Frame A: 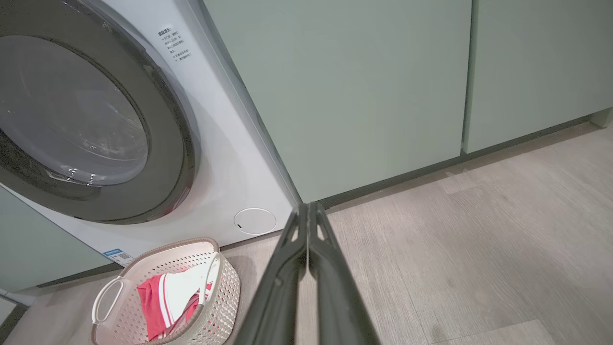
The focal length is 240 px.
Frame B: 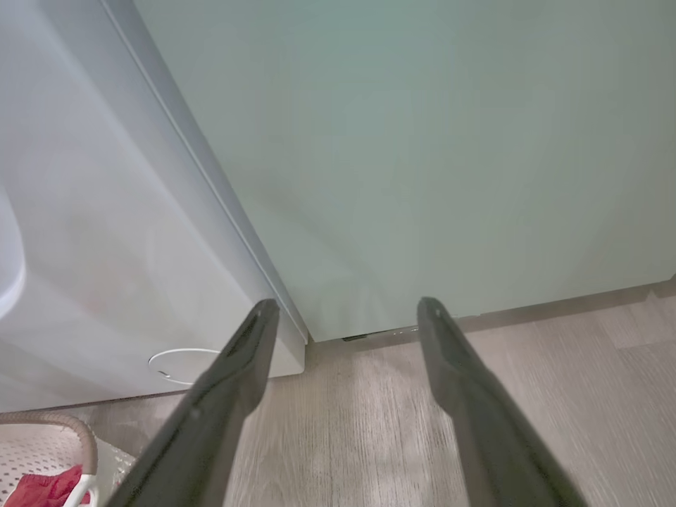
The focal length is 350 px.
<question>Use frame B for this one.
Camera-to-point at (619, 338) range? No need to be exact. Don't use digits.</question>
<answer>Forty-three centimetres</answer>
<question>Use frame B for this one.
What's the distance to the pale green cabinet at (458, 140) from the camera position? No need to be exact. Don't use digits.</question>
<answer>Twenty-four centimetres</answer>
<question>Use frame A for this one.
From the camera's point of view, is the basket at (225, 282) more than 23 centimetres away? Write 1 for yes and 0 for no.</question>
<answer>1</answer>
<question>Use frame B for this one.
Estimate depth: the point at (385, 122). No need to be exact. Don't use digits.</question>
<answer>Twenty-two centimetres</answer>
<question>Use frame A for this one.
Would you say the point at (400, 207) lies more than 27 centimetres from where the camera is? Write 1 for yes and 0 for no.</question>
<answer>1</answer>
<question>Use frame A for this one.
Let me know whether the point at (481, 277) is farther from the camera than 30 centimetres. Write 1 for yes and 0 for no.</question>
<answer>1</answer>
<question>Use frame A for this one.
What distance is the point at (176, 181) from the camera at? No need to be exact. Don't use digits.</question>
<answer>Fifty centimetres</answer>
